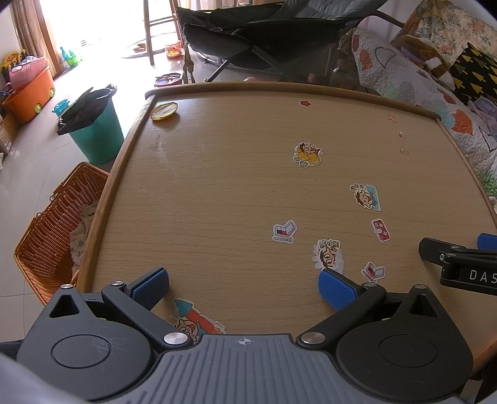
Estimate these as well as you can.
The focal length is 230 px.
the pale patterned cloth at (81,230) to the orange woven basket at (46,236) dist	0.135m
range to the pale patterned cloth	0.652m
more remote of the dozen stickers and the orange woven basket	the orange woven basket
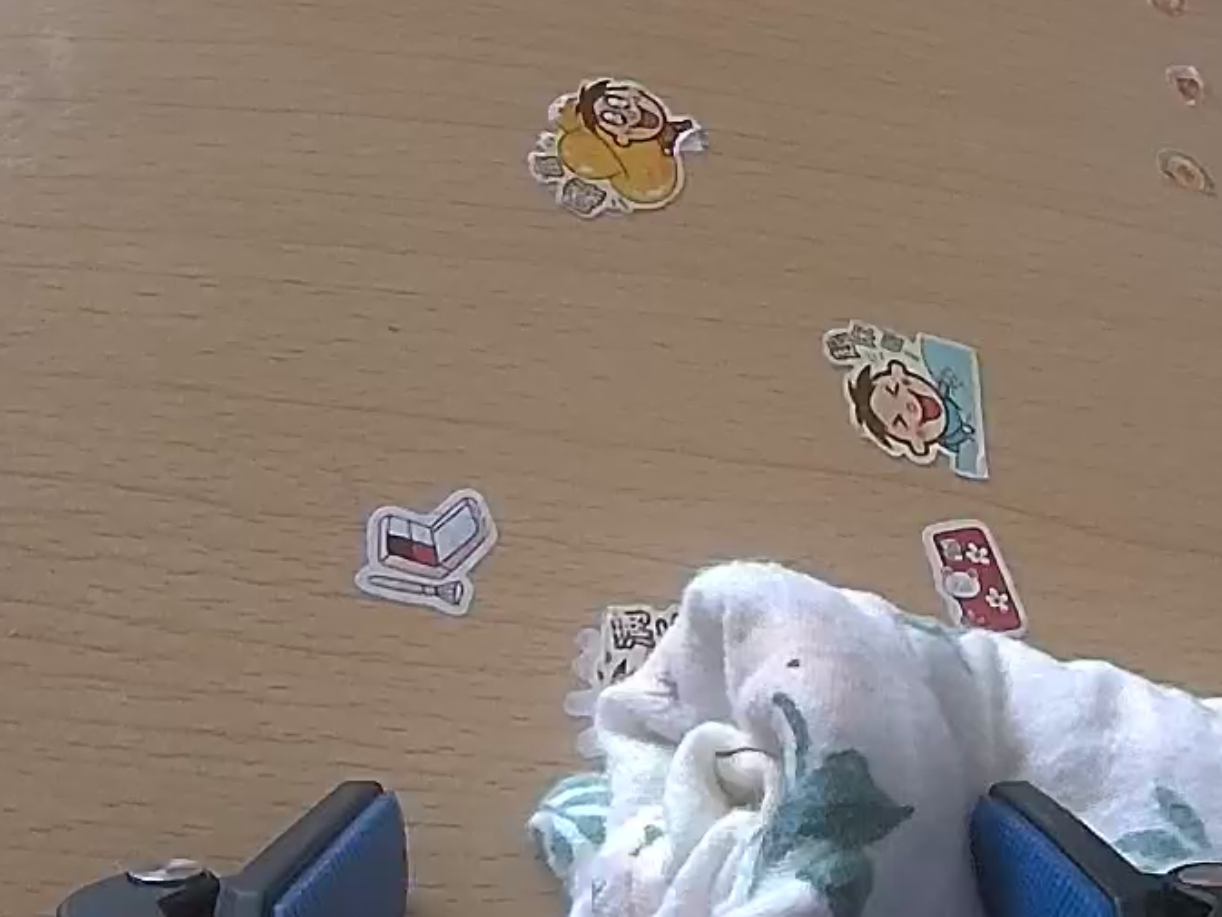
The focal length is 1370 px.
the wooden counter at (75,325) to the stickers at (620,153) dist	0.100m
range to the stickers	0.237m
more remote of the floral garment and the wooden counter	the wooden counter
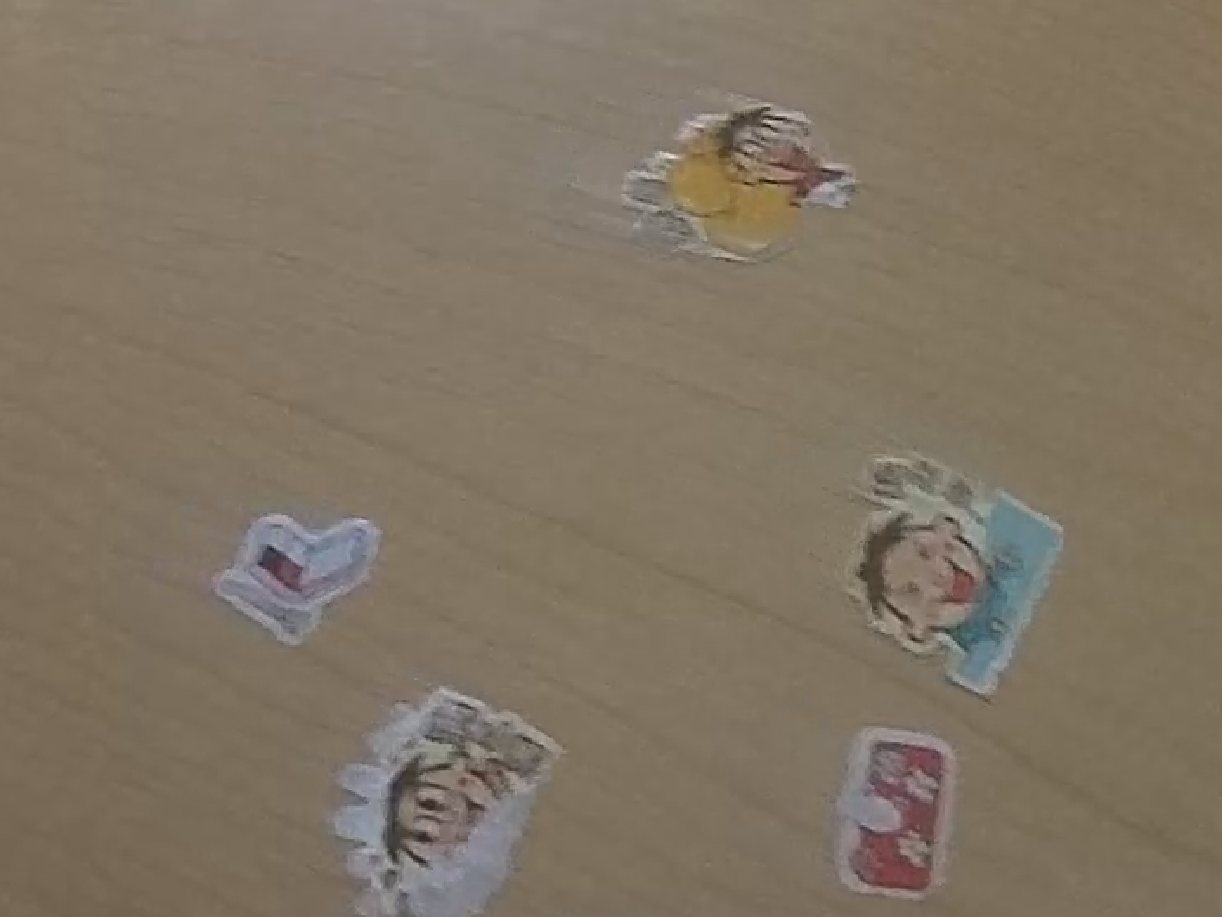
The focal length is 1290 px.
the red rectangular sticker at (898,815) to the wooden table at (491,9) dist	0.149m
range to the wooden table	0.201m
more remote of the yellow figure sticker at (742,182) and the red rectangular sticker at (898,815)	the yellow figure sticker
